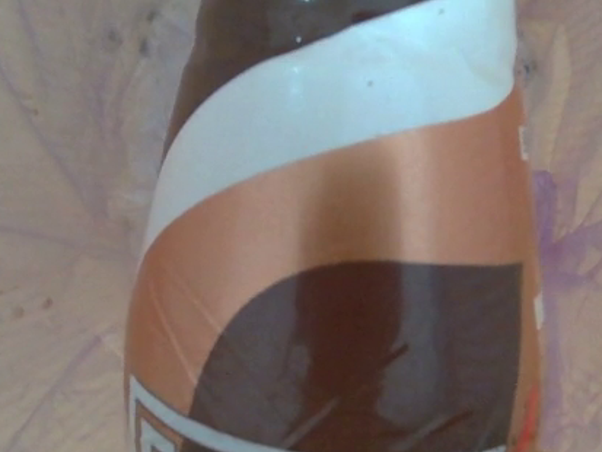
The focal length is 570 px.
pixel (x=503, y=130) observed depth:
6.1 cm
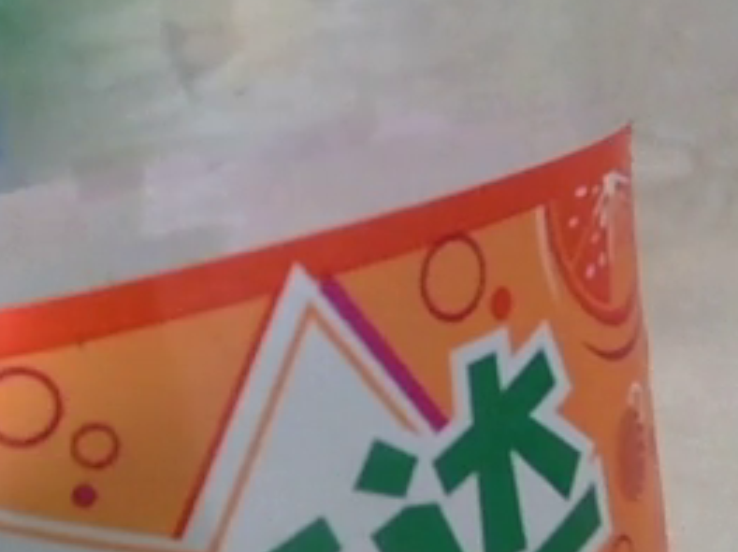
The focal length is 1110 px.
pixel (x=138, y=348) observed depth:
5.1 cm
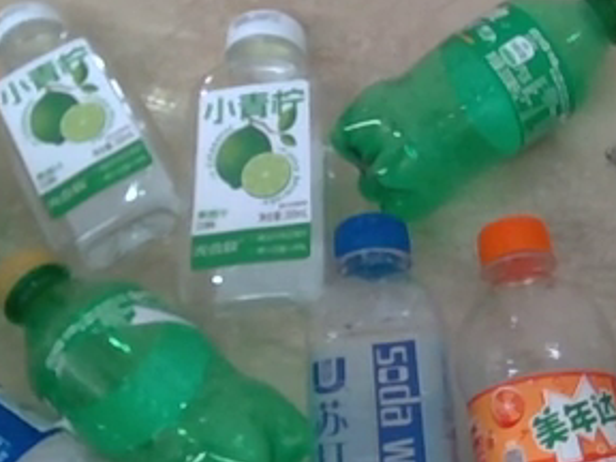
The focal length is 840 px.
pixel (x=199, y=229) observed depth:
37.0 cm
